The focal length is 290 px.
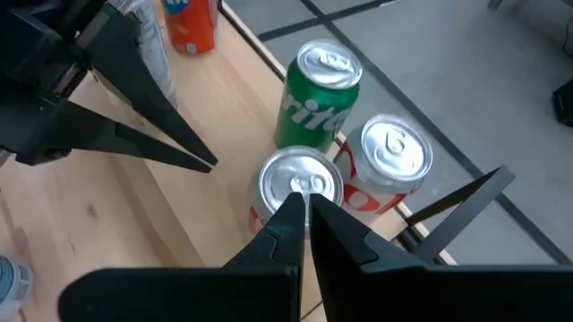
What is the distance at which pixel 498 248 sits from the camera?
1.261m

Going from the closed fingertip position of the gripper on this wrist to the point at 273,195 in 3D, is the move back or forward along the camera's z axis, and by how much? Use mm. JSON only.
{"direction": "forward", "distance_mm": 69}

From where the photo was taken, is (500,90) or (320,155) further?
(500,90)

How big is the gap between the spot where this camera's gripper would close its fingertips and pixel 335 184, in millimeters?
81

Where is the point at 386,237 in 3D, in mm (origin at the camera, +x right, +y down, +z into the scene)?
(106, 83, 304)

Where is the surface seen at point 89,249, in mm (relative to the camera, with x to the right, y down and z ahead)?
(-203, 94, 299)

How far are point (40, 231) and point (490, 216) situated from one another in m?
1.601

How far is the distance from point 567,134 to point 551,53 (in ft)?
2.476

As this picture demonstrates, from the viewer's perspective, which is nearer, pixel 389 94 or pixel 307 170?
pixel 307 170

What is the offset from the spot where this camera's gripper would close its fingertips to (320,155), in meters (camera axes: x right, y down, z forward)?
(0.013, -0.021, 0.086)

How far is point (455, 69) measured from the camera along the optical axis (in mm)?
1826

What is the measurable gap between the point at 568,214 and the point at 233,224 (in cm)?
181.6

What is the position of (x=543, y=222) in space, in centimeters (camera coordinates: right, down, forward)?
(121.5, 30.0, 135.7)

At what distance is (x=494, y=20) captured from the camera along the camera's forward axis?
2166 mm

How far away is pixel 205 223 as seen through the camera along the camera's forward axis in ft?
0.933

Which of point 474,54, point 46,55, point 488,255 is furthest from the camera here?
point 474,54

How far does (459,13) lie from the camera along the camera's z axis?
214.8 cm

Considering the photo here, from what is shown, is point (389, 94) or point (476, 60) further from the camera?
point (476, 60)

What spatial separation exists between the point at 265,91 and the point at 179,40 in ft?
0.410

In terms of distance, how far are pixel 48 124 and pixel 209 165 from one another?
0.248 feet

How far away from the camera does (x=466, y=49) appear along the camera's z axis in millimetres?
1943

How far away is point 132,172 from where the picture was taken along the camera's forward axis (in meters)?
0.346

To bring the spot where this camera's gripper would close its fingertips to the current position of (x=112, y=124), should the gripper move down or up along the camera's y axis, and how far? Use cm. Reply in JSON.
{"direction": "up", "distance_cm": 3.3}

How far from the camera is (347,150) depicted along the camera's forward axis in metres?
0.215

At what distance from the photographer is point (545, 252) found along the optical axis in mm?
1283

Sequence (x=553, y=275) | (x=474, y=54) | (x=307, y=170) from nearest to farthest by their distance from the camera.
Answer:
1. (x=553, y=275)
2. (x=307, y=170)
3. (x=474, y=54)

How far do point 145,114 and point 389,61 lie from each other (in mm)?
1873
